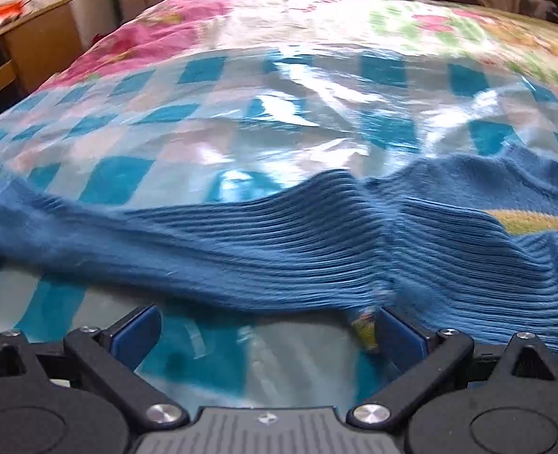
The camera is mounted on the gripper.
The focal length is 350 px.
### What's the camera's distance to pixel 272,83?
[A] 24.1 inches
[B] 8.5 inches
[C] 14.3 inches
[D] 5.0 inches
[C]

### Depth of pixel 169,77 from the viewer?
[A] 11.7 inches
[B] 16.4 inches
[B]

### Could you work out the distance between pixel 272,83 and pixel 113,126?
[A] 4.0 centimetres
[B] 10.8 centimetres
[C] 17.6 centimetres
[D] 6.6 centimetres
[C]

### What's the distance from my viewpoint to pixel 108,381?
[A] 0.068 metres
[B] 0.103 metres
[A]

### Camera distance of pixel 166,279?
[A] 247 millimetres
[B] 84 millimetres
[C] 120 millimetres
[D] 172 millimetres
[D]

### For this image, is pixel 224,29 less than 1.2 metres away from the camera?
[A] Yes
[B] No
[A]

